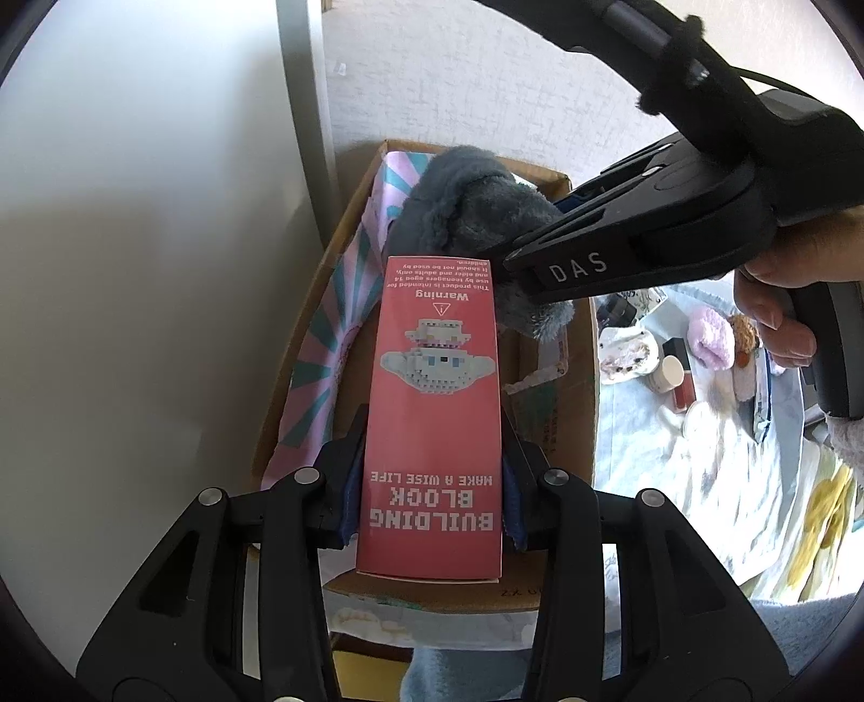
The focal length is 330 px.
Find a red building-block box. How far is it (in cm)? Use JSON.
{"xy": [430, 510], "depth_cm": 8.5}
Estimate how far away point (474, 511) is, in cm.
8.5
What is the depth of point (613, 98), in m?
0.18
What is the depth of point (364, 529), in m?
0.08
